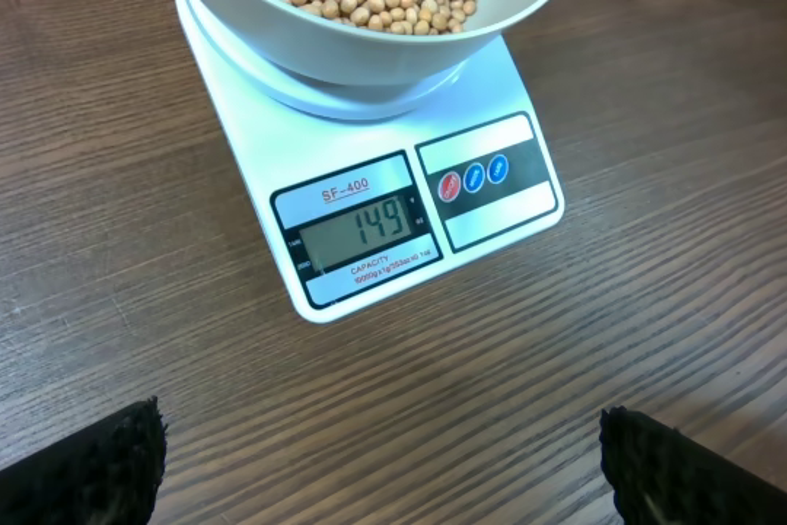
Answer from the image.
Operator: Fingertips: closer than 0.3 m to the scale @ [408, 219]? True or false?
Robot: true
